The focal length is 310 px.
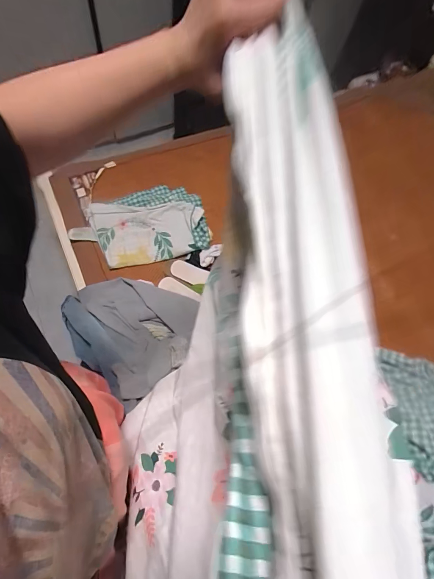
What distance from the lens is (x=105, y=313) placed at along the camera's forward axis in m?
0.904

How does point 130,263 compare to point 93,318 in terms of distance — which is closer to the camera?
point 93,318

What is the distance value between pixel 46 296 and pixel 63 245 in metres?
0.209

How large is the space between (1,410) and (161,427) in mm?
447

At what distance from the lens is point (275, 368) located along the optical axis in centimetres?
18.1

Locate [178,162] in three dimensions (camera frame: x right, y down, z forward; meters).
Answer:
(-0.162, -0.459, 1.232)

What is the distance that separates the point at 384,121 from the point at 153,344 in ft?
4.548

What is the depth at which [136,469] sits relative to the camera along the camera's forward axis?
531 millimetres

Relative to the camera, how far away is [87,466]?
28.8cm

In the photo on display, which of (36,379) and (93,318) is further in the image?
(93,318)

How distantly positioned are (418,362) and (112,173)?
1148 mm

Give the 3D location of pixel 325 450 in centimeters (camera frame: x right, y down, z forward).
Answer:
(5.2, 8.0, 14.6)

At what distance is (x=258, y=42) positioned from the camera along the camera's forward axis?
32.0cm

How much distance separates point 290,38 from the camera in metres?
0.296

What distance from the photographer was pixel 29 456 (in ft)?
0.682

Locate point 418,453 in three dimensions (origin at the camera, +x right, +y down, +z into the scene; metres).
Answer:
(0.443, 0.376, 0.698)

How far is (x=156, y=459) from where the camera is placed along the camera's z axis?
53.1cm

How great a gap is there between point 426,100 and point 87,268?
1.530 metres

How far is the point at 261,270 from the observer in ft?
0.714

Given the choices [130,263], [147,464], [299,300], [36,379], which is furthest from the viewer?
[130,263]

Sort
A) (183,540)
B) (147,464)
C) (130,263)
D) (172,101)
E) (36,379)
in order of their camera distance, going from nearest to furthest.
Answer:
1. (36,379)
2. (183,540)
3. (172,101)
4. (147,464)
5. (130,263)

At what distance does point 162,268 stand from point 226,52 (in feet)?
2.370

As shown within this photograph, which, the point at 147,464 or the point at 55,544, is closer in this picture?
the point at 55,544
